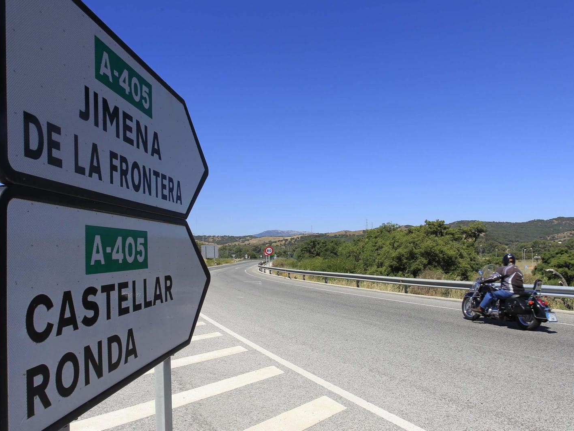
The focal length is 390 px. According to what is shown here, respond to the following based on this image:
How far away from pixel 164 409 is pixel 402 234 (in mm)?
34391

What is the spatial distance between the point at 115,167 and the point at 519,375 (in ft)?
20.4

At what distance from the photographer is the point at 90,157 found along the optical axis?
61.5 inches

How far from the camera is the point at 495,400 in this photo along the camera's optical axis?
471 cm

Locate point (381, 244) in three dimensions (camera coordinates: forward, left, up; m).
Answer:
(36.70, -8.87, -2.73)

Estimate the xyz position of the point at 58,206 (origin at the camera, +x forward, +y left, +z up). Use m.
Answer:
(1.36, 0.80, 0.03)

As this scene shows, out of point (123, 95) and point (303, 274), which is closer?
point (123, 95)

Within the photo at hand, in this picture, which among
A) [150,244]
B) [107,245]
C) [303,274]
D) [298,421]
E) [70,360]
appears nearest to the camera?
[70,360]

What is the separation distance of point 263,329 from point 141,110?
793 cm

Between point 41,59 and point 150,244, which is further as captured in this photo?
point 150,244

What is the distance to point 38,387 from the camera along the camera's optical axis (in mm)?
1221

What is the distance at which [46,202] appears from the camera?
130 centimetres

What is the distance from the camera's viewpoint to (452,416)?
4.28 metres

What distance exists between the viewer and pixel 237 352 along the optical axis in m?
7.12

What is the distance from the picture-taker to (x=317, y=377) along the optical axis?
5.63m

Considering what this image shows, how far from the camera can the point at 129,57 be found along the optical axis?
196 centimetres

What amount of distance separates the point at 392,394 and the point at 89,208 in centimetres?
464

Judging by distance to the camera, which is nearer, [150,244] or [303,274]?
[150,244]

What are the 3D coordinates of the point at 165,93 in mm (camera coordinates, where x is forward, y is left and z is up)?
(2366, 738, 744)

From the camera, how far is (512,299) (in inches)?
366

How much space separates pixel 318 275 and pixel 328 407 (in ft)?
71.8

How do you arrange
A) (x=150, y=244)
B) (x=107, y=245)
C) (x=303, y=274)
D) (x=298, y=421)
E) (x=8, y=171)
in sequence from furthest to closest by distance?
1. (x=303, y=274)
2. (x=298, y=421)
3. (x=150, y=244)
4. (x=107, y=245)
5. (x=8, y=171)

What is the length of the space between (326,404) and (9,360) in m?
4.17
